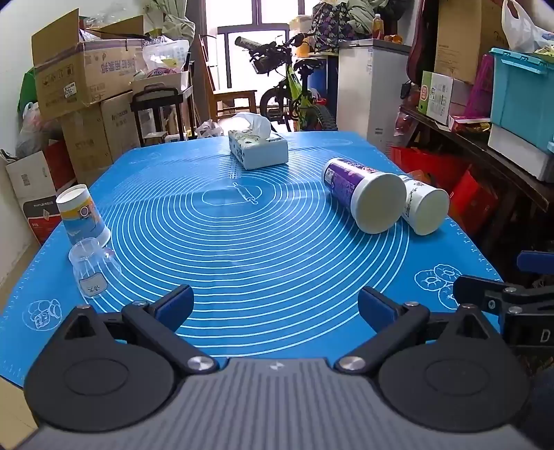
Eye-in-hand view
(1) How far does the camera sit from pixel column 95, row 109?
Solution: About 66.3 centimetres
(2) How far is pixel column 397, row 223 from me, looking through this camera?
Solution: About 33.1 centimetres
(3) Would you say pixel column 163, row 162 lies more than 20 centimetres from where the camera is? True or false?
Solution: True
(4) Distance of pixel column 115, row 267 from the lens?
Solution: About 27.2 centimetres
